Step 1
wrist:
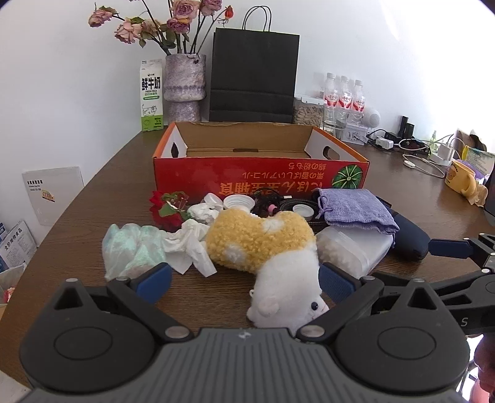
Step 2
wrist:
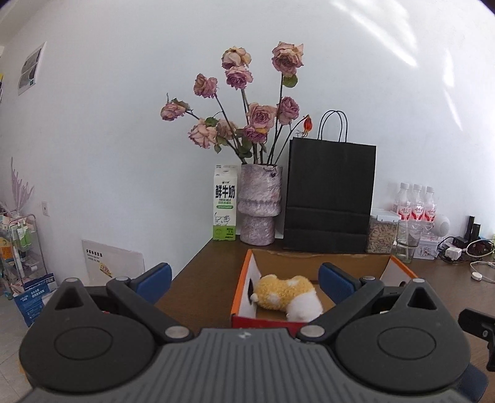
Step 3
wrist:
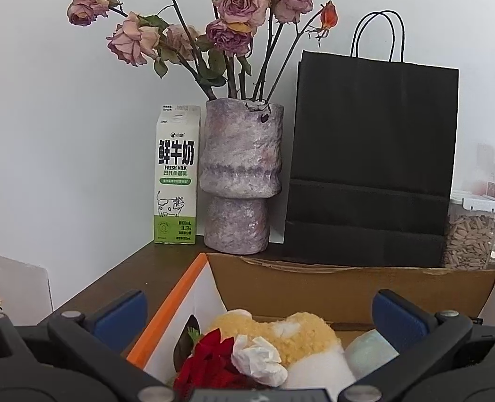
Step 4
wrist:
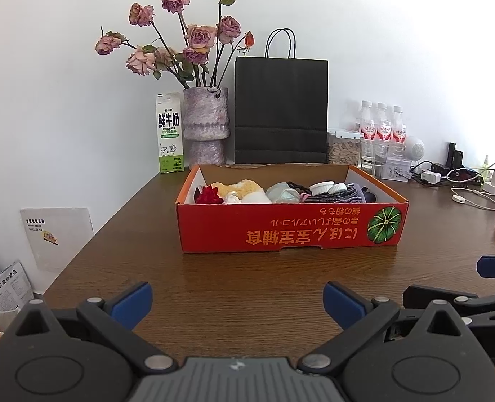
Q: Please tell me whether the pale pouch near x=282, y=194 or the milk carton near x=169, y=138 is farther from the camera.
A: The farther one is the milk carton.
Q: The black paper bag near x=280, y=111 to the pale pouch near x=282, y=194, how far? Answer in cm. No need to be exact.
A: My estimate is 37 centimeters.
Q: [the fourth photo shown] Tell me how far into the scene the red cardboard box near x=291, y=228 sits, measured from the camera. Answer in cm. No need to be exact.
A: Approximately 34 centimeters.
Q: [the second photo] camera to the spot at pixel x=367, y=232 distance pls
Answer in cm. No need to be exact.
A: Somewhere near 62 centimeters.
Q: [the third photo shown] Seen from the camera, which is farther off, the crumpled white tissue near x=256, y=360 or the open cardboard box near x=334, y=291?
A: The open cardboard box, I'd say.
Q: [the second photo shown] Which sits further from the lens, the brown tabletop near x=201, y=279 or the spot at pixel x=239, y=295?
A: Looks like the brown tabletop near x=201, y=279.
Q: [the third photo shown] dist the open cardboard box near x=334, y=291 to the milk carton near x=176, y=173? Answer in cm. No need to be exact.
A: About 34 centimeters apart.
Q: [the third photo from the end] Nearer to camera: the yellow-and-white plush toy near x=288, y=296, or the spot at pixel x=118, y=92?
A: The yellow-and-white plush toy near x=288, y=296.
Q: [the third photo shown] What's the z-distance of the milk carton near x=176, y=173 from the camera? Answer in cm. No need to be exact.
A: The depth is 57 centimeters.
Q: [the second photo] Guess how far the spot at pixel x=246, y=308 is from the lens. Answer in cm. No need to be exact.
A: About 32 centimeters from the camera.
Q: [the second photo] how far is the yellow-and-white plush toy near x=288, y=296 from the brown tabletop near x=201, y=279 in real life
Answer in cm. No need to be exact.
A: About 21 centimeters apart.
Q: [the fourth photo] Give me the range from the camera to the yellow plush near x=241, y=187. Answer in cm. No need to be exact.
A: Approximately 44 centimeters.
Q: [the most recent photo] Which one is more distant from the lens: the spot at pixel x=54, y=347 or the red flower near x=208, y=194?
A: That would be the red flower near x=208, y=194.
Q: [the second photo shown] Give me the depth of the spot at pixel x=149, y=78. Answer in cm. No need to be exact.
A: Maybe 76 centimeters.
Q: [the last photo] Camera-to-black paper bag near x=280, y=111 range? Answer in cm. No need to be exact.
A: Somewhere near 70 centimeters.
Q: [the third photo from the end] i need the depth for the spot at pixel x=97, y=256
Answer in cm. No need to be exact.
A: It's about 98 centimeters away.
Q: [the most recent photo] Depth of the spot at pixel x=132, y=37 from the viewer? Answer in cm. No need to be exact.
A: Approximately 70 centimeters.
